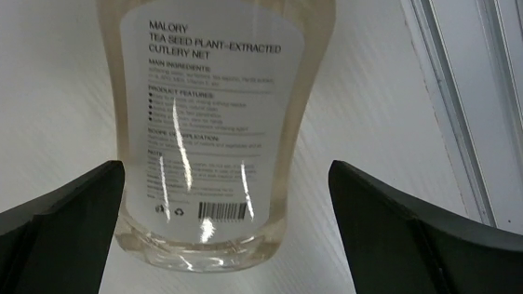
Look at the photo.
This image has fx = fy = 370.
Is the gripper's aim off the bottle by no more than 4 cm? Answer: No
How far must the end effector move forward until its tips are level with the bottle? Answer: About 3 cm
